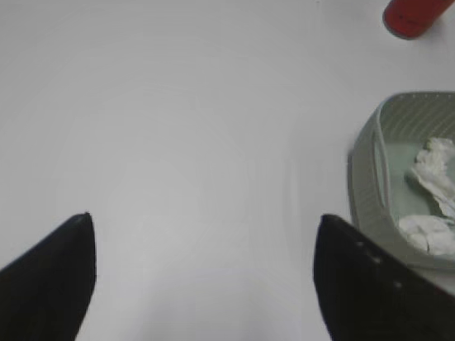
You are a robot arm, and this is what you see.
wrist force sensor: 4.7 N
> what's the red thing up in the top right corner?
it's a smooth, rounded red object partly cut off by the edge, so it's hard to say exactly what it is.
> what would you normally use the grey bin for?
holding rubbish or small items
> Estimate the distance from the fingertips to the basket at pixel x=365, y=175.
~29.3 cm
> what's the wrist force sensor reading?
4.7 N
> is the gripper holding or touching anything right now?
no, its fingers are open with nothing between them.
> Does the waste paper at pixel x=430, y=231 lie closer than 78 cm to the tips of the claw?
yes
